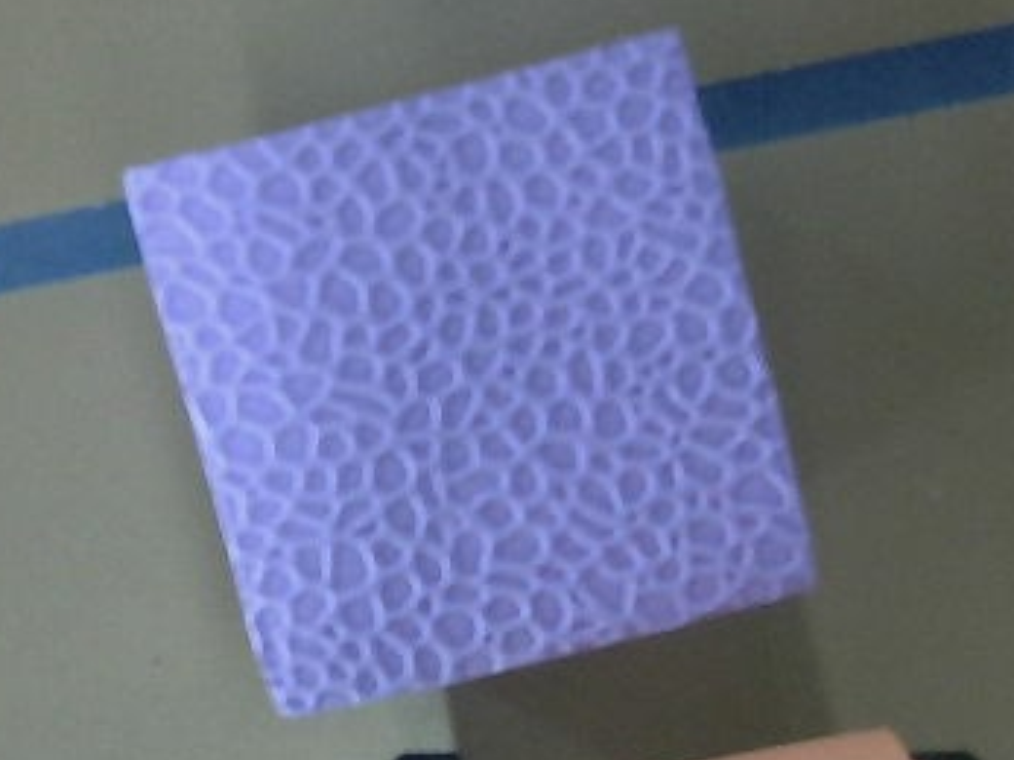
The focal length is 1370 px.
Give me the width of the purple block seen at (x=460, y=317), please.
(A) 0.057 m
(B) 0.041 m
A
